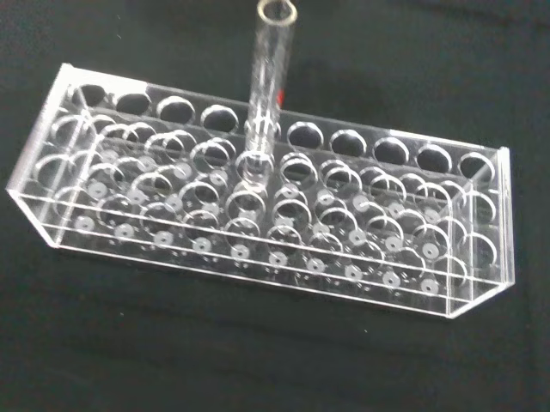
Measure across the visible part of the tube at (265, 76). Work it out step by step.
True size: about 1.6 cm
Edges: (252, 75), (285, 78)
Size in the image = sqrt((285 - 252)^2 + (78 - 75)^2) = 33 px
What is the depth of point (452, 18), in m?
0.443
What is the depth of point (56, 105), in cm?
28.4
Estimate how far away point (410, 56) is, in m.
0.419
